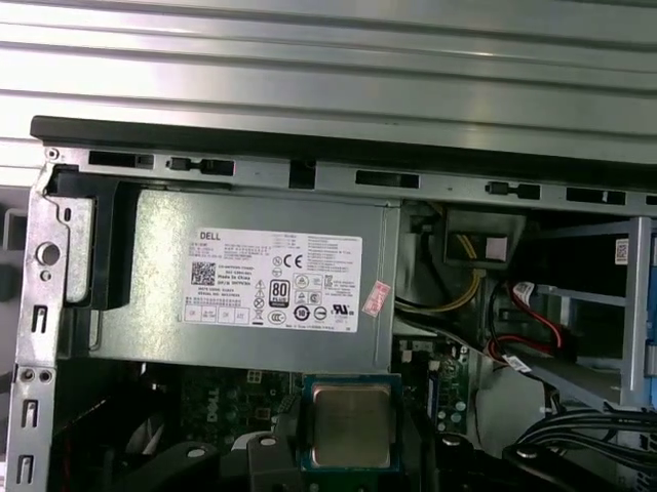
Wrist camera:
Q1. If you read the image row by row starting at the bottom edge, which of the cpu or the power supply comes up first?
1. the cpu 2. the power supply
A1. 1. the cpu

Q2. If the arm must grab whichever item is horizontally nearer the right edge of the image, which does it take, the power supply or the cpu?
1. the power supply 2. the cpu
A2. 2. the cpu

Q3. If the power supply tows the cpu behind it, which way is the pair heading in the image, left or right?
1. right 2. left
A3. 2. left

